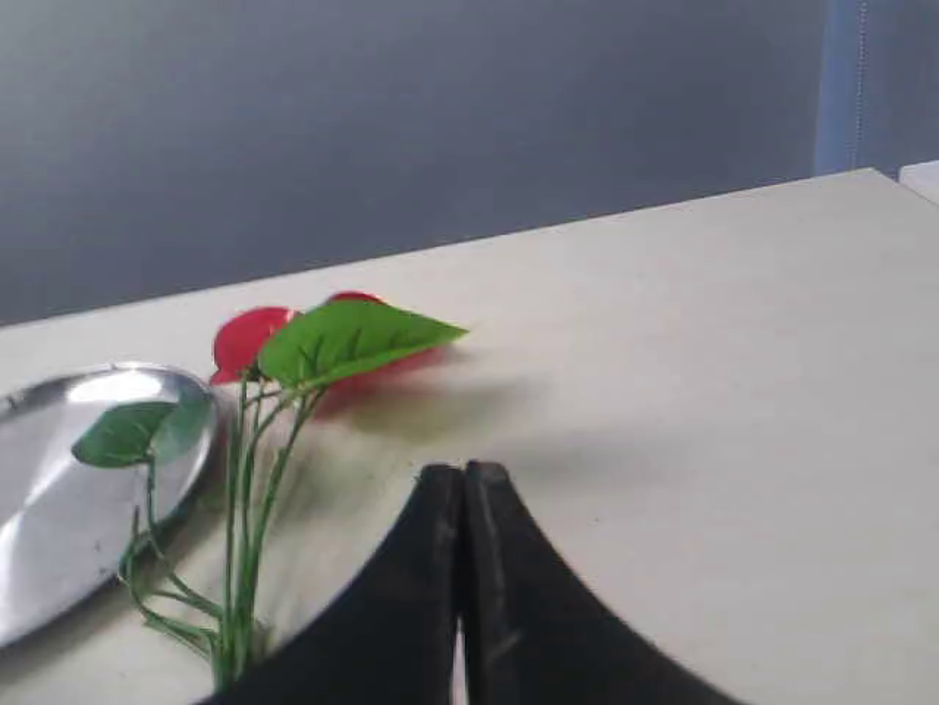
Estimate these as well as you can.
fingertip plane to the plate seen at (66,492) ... 30 cm
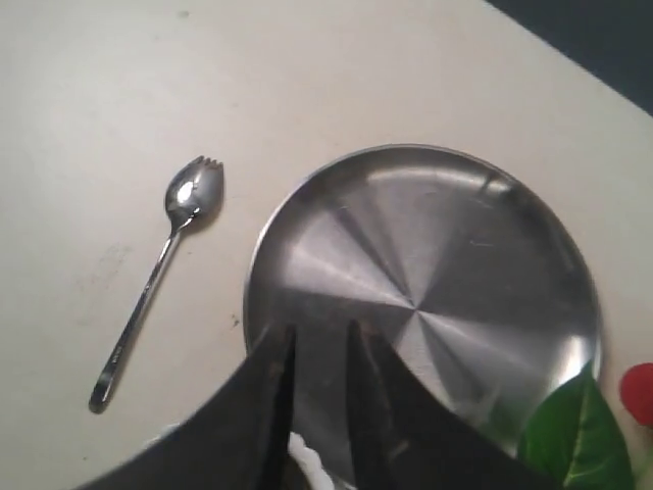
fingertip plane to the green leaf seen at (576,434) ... 14 cm
